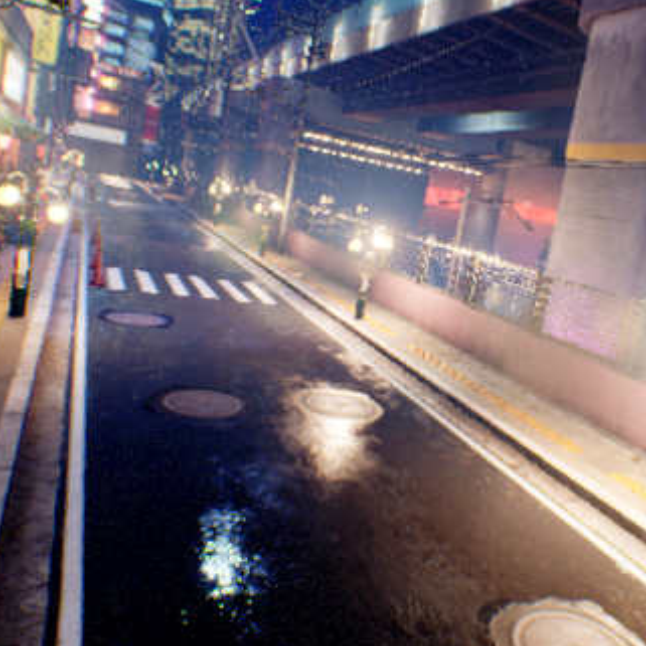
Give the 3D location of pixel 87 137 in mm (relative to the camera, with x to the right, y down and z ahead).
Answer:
(-26897, -22127, 81099)

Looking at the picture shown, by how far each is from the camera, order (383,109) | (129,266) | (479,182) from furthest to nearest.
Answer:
(479,182) → (383,109) → (129,266)

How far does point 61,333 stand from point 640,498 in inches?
384

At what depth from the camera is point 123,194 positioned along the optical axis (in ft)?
173

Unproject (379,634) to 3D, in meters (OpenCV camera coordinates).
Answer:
(0.48, 2.41, 5.15)

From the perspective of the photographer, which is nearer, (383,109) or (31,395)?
(31,395)

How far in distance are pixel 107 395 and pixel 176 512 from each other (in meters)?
3.33

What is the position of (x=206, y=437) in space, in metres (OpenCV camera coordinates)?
(-1.36, 1.40, 8.51)

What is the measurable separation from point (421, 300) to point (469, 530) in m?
10.1

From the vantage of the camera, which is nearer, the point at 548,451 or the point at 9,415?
the point at 9,415

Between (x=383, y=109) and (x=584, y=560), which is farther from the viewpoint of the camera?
(x=383, y=109)

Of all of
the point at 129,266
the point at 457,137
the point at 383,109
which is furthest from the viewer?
the point at 457,137

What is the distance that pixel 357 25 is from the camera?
96.6ft

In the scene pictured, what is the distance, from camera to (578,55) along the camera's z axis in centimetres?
1961

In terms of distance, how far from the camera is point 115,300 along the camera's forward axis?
50.5 ft

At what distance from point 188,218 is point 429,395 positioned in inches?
1245

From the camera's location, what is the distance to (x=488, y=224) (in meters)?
47.0

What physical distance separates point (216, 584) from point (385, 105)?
3220cm

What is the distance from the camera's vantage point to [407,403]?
10930mm

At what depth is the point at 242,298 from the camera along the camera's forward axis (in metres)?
17.9

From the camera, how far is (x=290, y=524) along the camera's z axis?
6.66 meters

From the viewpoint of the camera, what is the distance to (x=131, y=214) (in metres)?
37.0

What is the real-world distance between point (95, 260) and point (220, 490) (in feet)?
43.4
